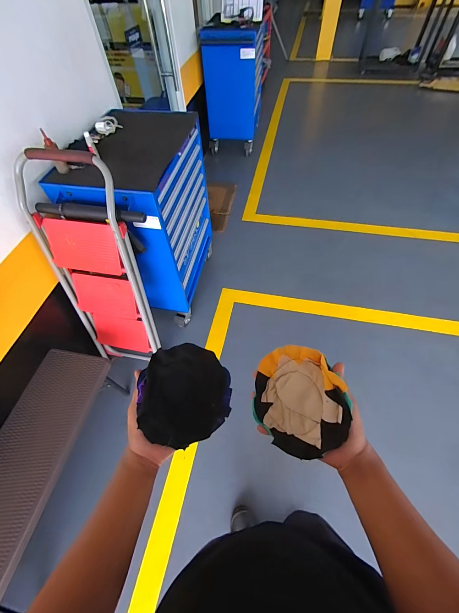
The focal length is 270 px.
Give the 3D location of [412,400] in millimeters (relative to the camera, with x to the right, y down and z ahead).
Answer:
(1001, 511, 1454)

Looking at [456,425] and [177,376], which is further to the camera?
[456,425]

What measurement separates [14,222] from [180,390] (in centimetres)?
98.7

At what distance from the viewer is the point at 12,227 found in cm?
96.9

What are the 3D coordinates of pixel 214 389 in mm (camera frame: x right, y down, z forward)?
(-25, 142, 455)

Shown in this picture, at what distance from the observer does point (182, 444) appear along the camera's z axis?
41.9cm

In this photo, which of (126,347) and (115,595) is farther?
(126,347)

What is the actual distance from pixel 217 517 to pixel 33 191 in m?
1.474

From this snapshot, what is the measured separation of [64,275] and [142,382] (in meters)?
0.948

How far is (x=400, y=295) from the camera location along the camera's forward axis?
81.10 inches

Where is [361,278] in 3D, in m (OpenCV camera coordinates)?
(1.050, -0.221, 2.124)

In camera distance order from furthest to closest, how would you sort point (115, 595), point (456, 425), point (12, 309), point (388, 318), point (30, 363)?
point (388, 318) → point (456, 425) → point (30, 363) → point (12, 309) → point (115, 595)

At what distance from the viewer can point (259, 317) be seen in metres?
1.741

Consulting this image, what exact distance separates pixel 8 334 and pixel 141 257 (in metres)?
0.563

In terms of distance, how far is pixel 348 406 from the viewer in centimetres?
36.7

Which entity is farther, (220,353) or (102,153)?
(220,353)

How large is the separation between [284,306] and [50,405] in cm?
135.8

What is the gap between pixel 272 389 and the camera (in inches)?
17.04

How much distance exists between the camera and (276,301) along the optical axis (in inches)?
71.44

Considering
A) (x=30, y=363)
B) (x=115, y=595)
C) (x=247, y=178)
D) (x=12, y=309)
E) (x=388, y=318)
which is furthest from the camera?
(x=247, y=178)

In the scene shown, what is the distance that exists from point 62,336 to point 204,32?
2.438 metres

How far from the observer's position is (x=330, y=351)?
5.431 ft

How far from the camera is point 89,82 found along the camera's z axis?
3.888 feet
